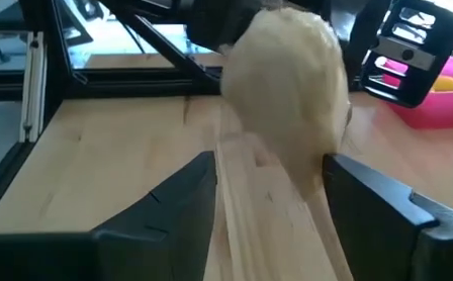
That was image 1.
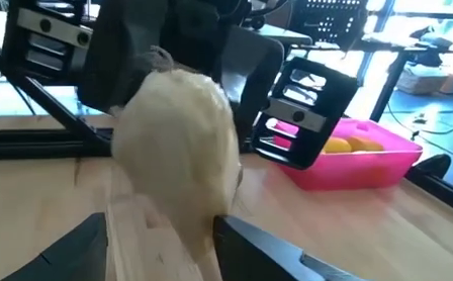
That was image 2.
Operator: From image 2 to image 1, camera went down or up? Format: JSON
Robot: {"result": "down"}
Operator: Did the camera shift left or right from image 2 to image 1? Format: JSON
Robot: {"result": "left"}
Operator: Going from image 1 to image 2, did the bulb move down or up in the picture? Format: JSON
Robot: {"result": "down"}
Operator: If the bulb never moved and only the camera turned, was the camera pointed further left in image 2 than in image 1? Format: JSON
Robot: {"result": "no"}
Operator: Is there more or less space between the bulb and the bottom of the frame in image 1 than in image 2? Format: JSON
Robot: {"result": "more"}
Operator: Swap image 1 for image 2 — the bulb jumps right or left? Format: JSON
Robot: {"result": "left"}
